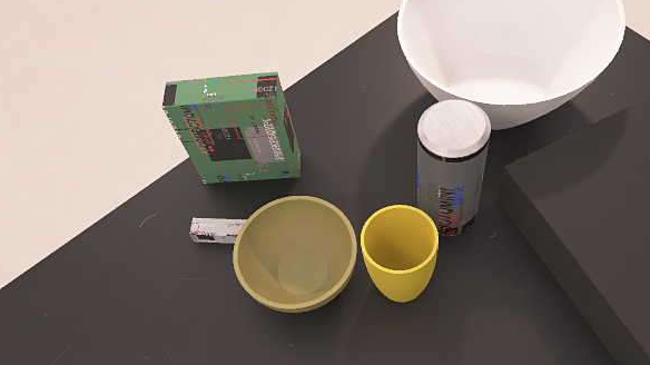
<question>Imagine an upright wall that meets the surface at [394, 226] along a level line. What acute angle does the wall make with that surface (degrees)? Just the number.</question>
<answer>3</answer>
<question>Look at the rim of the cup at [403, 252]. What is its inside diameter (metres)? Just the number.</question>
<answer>0.054</answer>
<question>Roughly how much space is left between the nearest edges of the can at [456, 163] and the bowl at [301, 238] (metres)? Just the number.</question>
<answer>0.064</answer>
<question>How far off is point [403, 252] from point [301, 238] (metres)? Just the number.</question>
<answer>0.096</answer>
